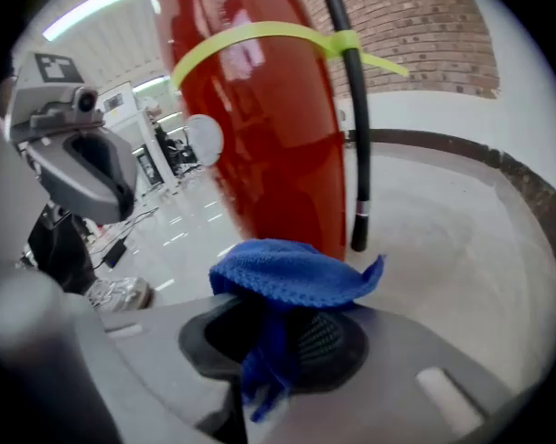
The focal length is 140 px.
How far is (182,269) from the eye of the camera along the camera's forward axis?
8.77 inches

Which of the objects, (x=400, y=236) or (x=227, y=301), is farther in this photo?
(x=400, y=236)

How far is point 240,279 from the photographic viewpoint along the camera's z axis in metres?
0.08

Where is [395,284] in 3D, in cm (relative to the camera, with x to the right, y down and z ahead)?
(12.7, 6.8, 11.5)

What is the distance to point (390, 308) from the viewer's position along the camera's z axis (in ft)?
0.34

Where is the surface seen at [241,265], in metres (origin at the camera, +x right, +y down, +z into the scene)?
(-0.024, 0.029, 0.088)

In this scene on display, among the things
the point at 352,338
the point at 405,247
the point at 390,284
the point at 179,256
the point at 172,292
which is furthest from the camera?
the point at 179,256

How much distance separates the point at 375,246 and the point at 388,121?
1.03m

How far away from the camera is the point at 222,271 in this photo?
0.09 meters

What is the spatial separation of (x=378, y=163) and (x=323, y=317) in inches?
22.04

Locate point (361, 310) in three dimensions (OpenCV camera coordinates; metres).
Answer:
(0.046, 0.048, 0.061)

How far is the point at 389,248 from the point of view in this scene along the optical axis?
15.2 centimetres

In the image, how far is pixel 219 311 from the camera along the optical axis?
0.06m

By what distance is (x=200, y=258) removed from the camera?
9.31 inches

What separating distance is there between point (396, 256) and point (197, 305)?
0.21 m

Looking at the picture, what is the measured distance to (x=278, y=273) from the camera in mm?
88

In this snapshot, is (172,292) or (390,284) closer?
(390,284)

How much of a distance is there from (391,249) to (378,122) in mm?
1055

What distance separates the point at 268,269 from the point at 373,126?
117.7 cm

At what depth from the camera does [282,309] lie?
3.64 inches

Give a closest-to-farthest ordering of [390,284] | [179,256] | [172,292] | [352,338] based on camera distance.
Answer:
1. [352,338]
2. [390,284]
3. [172,292]
4. [179,256]

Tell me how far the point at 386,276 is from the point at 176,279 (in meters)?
0.32
